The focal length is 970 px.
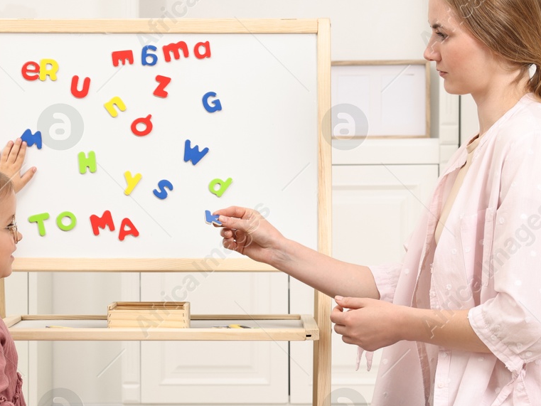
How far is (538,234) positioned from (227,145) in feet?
2.40

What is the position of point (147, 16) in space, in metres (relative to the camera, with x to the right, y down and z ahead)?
(-0.39, -0.58, 3.06)

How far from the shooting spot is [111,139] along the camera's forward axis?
1893 mm

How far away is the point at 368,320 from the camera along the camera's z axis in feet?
4.67

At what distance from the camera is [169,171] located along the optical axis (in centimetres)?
189

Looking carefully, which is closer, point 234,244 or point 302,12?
point 234,244

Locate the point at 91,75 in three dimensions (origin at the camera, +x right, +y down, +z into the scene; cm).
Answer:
(-35, -25, 191)

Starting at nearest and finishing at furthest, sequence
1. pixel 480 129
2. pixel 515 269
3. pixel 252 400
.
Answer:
pixel 515 269 → pixel 480 129 → pixel 252 400

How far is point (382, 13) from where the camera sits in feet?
10.0

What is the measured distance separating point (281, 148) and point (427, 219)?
16.3 inches

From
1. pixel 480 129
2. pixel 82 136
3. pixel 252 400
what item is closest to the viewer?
pixel 480 129

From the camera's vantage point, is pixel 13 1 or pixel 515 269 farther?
pixel 13 1

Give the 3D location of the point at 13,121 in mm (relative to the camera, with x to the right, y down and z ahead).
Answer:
(-503, -159, 1877)

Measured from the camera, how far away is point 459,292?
56.8 inches

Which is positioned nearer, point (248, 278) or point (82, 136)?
point (82, 136)

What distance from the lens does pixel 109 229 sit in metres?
1.87

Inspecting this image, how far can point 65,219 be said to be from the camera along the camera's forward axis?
6.12 ft

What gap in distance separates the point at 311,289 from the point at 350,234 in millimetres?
201

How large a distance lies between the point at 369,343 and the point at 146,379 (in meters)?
1.51

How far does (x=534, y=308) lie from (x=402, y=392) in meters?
0.40

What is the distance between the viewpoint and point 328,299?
6.06 ft

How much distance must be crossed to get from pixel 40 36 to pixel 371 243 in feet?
4.25

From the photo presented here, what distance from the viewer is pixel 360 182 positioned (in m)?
2.88
